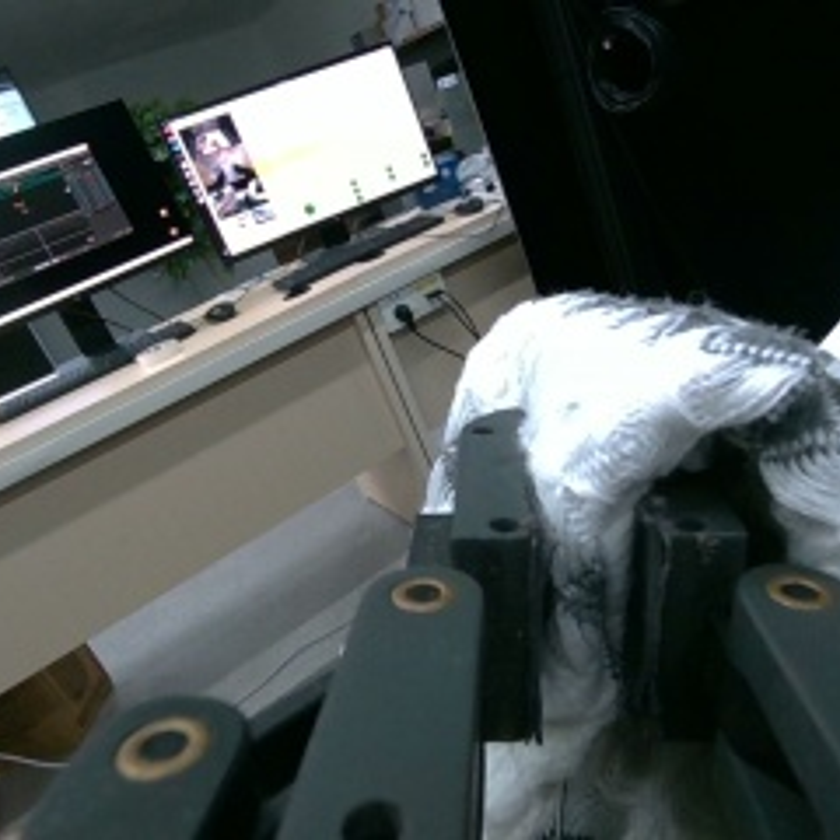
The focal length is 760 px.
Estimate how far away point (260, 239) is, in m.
1.90
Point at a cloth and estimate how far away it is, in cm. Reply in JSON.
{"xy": [691, 383], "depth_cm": 8.1}
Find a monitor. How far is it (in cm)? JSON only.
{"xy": [299, 148], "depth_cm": 187.6}
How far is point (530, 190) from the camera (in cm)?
150.2
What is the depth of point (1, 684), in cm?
143.9
